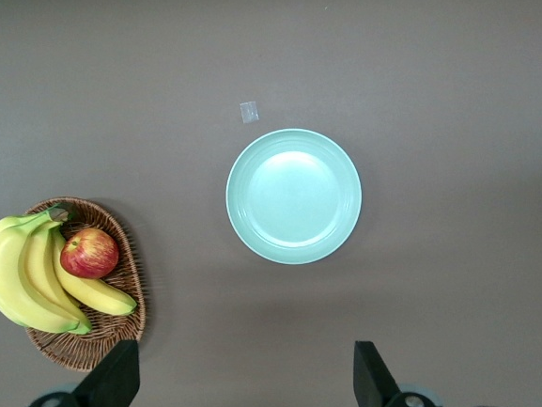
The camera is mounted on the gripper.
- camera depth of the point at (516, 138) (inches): 20.5
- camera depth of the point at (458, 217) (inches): 21.1
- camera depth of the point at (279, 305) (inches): 22.3
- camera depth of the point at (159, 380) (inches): 23.3
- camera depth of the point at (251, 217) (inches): 21.8
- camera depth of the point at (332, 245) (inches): 21.0
